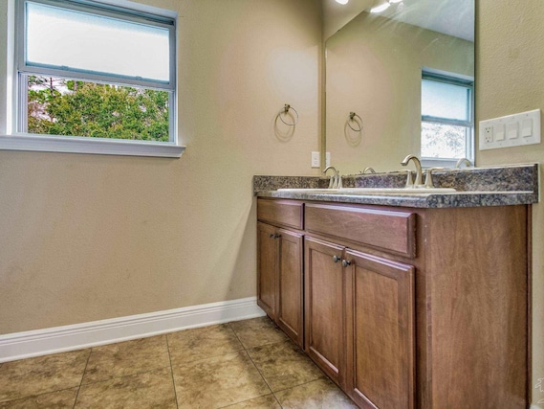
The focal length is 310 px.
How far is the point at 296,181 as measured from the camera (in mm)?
2270

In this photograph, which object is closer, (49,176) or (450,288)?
(450,288)

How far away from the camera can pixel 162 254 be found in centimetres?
196

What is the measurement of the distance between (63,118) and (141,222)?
2.42ft

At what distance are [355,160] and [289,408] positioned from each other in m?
1.49

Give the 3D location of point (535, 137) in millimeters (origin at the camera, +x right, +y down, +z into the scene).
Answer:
(950, -241, 1064)

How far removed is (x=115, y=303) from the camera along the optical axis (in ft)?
6.12

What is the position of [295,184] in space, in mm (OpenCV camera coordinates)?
(180, -149, 2266)

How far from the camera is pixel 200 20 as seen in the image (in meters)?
2.00

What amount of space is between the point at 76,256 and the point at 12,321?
43 centimetres

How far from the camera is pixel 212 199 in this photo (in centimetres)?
206

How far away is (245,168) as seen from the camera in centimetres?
215

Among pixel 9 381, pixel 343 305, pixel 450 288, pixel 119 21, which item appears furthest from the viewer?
pixel 119 21

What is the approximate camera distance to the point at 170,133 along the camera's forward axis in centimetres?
203

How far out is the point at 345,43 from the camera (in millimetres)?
2125

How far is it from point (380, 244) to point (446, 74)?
0.99 meters

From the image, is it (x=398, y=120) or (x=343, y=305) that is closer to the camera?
(x=343, y=305)

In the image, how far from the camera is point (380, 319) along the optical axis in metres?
0.99

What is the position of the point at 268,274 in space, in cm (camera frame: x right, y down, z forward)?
(-2, 45, 198)

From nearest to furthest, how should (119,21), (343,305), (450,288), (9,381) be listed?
(450,288) → (343,305) → (9,381) → (119,21)

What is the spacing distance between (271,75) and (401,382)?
1.99 meters

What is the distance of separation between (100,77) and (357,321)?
1939mm

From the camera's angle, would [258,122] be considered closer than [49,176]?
No
